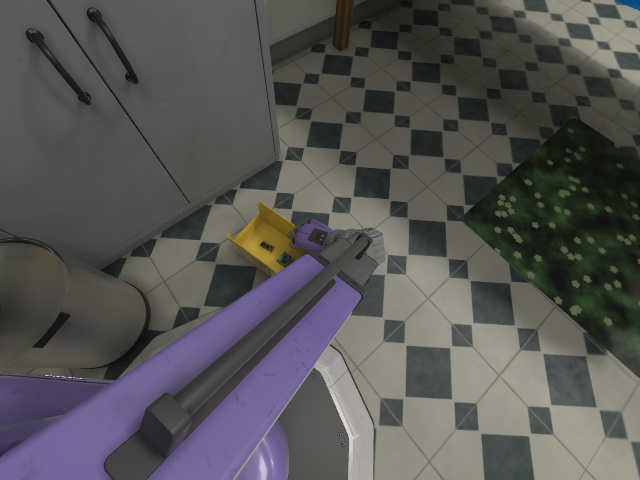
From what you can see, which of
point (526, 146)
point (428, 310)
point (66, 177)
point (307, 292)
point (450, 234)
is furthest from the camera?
point (526, 146)

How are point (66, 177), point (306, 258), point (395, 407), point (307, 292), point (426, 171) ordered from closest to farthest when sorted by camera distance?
1. point (307, 292)
2. point (306, 258)
3. point (66, 177)
4. point (395, 407)
5. point (426, 171)

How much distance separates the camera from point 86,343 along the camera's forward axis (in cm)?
65.0

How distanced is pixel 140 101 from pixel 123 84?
4.7cm

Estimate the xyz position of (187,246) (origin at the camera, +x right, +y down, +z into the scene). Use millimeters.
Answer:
(-441, 22, 970)

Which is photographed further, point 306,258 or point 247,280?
point 247,280

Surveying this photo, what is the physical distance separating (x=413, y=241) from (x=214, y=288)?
0.684m

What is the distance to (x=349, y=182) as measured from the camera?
1106mm

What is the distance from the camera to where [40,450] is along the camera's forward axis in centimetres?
13.9

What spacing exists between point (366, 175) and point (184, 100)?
2.190 ft

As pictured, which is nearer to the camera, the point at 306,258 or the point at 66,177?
the point at 306,258

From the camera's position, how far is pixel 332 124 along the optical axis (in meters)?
1.218

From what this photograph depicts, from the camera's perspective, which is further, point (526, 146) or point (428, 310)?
point (526, 146)

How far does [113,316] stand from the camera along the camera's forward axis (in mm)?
706

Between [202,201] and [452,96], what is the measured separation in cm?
117.7

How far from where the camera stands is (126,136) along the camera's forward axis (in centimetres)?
65.6

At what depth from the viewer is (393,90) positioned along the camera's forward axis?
131.8 centimetres

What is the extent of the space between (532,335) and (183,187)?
3.853ft

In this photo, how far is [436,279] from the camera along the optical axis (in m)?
0.968

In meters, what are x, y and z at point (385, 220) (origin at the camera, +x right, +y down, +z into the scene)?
(0.236, -0.070, 1.048)

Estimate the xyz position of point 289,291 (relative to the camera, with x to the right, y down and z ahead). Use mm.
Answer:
(-32, 54, 307)

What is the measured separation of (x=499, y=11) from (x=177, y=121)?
6.192 feet

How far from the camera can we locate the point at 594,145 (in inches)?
48.91
